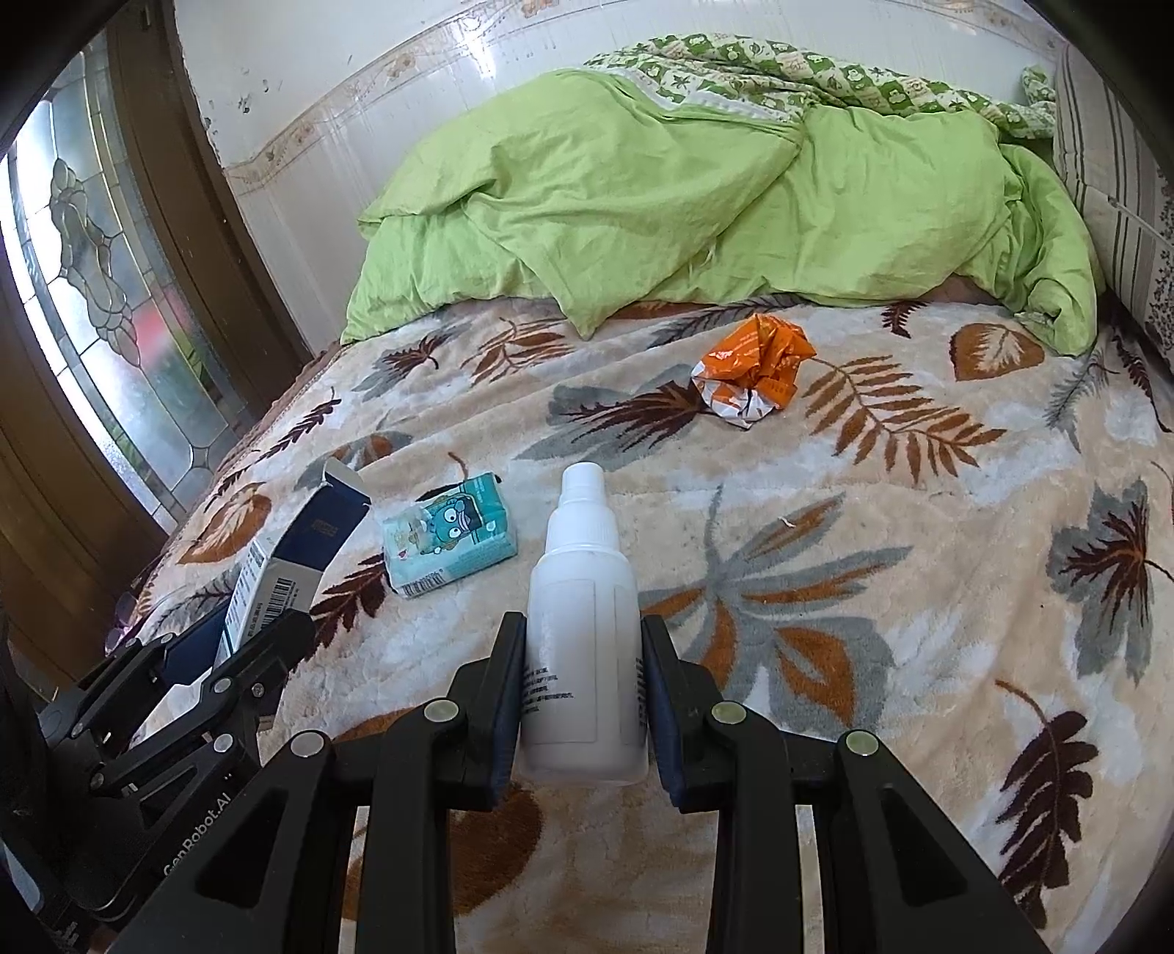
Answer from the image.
Seen from the camera, of the white spray bottle and the crumpled orange wrapper the further one is the crumpled orange wrapper.
From the image, the width of the white spray bottle is estimated at 2.8 centimeters.
Between the leaf-patterned blanket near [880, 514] and the teal tissue packet, the one that lies farther from the camera is the teal tissue packet.
